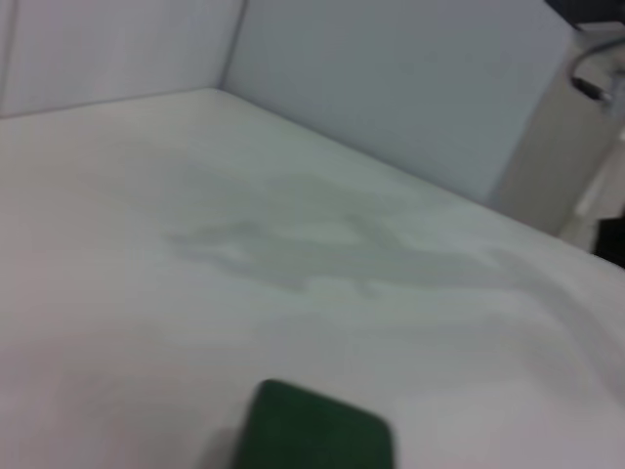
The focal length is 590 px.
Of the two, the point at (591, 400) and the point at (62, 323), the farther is the point at (591, 400).
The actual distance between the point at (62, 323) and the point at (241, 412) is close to 9.1 cm.
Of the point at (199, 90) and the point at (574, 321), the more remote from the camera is the point at (199, 90).
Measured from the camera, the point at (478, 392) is 34.6 cm away.
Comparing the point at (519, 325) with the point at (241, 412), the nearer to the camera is the point at (241, 412).
